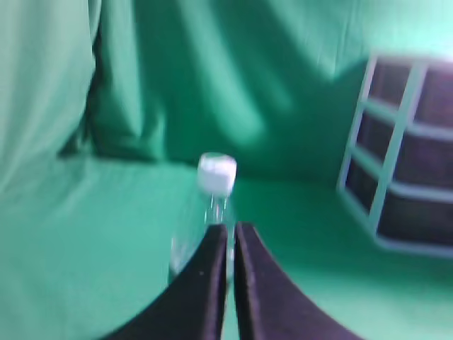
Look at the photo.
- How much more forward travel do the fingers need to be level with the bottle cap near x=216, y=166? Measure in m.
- about 0.154 metres
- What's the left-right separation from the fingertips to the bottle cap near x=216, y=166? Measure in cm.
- 1.1 centimetres to the left
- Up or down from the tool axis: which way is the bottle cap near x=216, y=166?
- down
